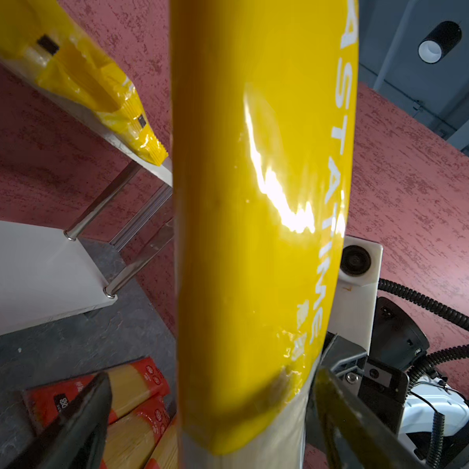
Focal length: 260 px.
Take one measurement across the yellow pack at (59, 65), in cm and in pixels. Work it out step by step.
Physical size ≈ 3.0 cm
Edge pixels: (43, 88), (83, 31)
Size in the image = √((83 - 43)² + (88 - 31)²) = 70 px
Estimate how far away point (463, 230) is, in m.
0.696
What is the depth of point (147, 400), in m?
0.507
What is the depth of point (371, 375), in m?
0.189
